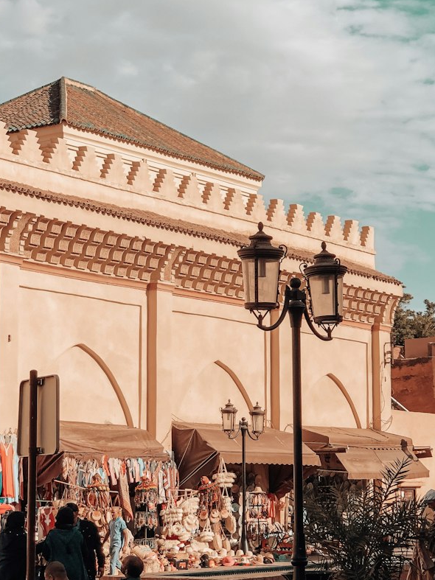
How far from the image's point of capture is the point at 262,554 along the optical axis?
27684 mm

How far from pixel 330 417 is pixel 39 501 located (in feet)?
42.3

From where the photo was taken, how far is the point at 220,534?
92.5ft

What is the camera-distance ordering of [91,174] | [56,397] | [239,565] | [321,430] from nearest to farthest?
[56,397] → [239,565] → [91,174] → [321,430]

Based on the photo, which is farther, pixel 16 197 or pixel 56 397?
pixel 16 197

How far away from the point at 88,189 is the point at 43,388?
67.5ft

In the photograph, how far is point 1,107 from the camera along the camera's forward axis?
35961 mm

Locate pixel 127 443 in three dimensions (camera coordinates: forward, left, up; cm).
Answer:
(2847, 202, -347)

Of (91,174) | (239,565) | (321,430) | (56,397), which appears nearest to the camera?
(56,397)

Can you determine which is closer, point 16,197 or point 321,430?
point 16,197

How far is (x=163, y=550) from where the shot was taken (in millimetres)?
24889

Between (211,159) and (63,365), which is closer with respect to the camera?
(63,365)

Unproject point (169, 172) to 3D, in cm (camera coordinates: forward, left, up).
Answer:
(3187, 121, 295)

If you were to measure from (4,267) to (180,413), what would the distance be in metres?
6.59

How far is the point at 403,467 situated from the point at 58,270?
50.0 feet

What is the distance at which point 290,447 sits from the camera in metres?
32.7

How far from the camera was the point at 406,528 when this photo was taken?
13669mm

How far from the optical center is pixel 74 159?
2956 cm

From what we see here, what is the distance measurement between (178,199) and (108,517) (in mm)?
9448

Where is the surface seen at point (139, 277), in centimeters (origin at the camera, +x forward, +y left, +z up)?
(3072, 189, 30)

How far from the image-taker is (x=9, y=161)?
27.8 m

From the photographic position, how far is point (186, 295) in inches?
1265

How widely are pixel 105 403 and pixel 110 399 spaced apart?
0.21 metres
